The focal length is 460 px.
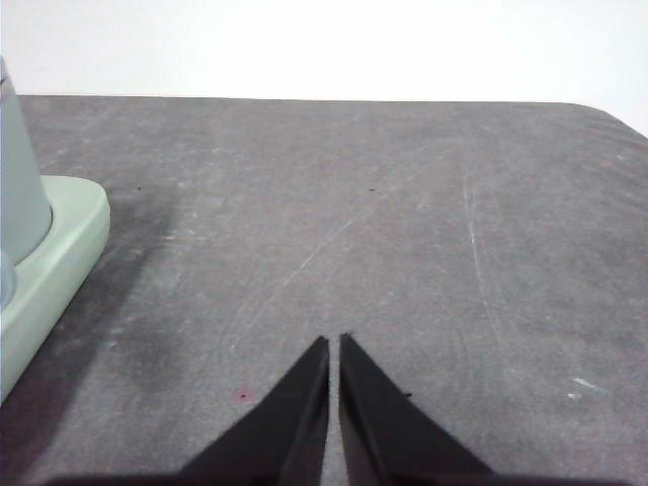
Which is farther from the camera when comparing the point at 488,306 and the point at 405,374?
the point at 488,306

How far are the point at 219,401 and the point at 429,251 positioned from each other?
0.669 feet

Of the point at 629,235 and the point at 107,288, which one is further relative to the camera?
the point at 629,235

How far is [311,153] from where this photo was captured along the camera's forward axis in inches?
20.76

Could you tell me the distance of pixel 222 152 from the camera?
520 millimetres

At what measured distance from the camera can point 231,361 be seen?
270mm

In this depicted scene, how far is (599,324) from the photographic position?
1.014ft

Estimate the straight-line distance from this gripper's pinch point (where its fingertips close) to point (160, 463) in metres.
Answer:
0.146

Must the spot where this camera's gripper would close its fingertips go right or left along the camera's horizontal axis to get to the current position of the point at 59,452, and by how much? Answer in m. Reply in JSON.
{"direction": "left", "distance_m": 0.132}

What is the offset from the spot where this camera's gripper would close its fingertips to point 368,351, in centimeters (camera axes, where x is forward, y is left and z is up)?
(15.8, -2.1, -3.8)

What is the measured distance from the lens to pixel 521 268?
0.357m

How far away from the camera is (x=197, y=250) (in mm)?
360

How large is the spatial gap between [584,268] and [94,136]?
534mm

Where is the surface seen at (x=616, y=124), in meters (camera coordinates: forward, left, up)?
(0.658, -0.407, 0.169)

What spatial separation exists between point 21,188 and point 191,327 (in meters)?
0.123

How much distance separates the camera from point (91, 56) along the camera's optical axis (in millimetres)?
650

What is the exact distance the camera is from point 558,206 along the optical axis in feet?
1.456

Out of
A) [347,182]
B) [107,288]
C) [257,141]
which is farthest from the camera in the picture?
[257,141]

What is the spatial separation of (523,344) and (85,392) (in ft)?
0.848

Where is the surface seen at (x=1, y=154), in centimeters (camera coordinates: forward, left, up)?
(23.2, 16.8, 4.4)

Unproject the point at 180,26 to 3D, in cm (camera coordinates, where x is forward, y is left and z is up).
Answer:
(63.8, 21.0, 29.9)

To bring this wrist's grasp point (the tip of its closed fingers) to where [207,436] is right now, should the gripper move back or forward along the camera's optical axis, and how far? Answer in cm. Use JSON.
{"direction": "forward", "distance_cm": 10.7}

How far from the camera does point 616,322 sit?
0.311 meters

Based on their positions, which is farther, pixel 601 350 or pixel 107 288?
pixel 107 288

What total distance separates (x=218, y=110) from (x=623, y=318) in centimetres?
53.6

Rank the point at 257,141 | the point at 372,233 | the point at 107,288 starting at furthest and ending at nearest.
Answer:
the point at 257,141, the point at 372,233, the point at 107,288

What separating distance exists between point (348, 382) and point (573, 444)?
0.198m
